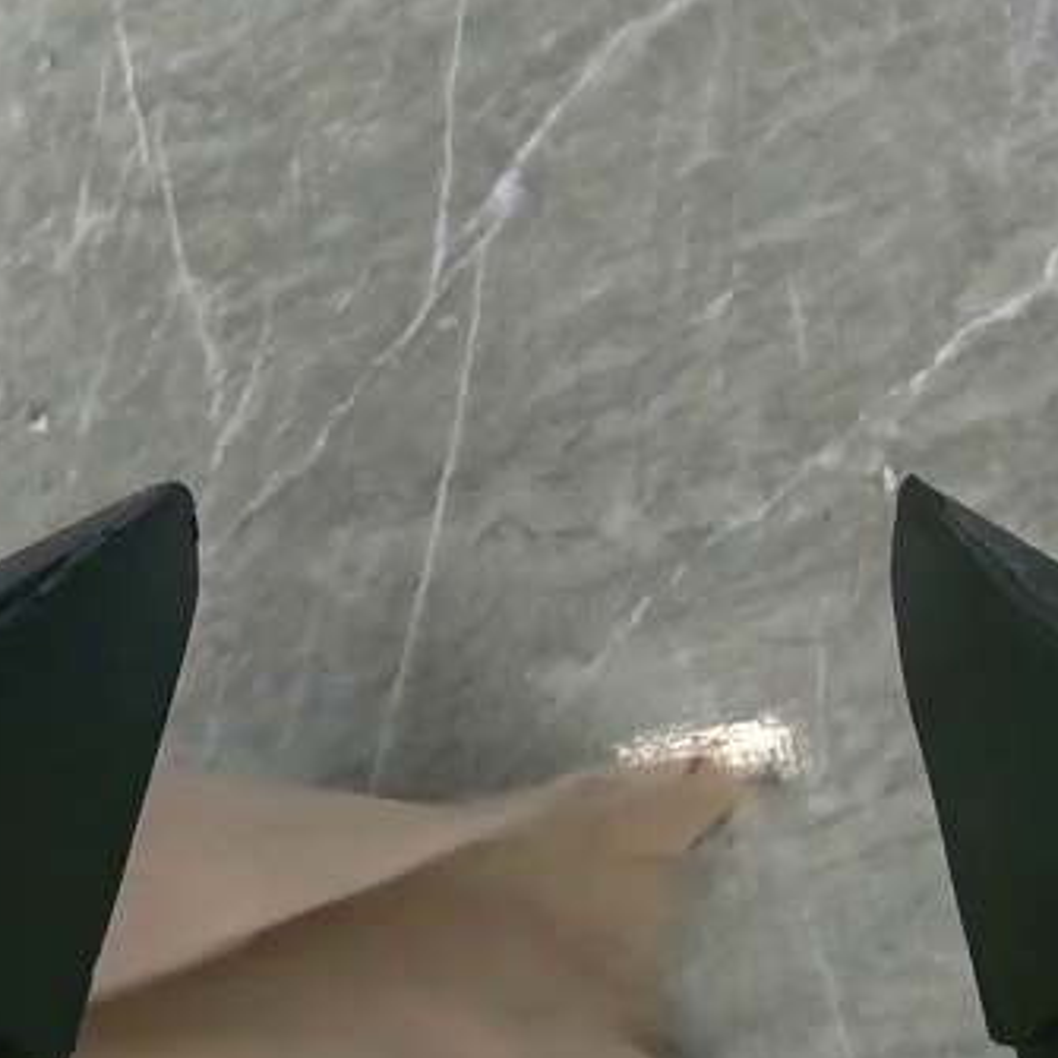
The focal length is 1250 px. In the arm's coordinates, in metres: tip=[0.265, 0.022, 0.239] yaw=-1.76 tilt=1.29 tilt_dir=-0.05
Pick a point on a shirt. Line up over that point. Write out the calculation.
Shirt: at (367, 939)
Going straight down, the gripper lands at: (923, 716)
Gap right in the image ≈ -0.151 m
Gap up in the image ≈ -0.061 m
Image right, in the arm's axes = (cos(yaw), sin(yaw)) = (cos(-1.76), sin(-1.76)) = (-0.188, -0.982)
Image up, in the arm's axes = (-sin(yaw), cos(yaw)) = (0.982, -0.188)
Move = gap right · image right + gap up · image up = -0.151 · (-0.188, -0.982) + (-0.061) · (0.982, -0.188) = (-0.032, 0.160) m
Target = tip + move = (0.265, 0.022) + (-0.032, 0.160) = (0.233, 0.182) m
Distance to move = √((-0.032)² + 0.160²) = 0.163 m
Lined up before the move (within 0.02 m)? 0.163 ≥ 0.02, so no
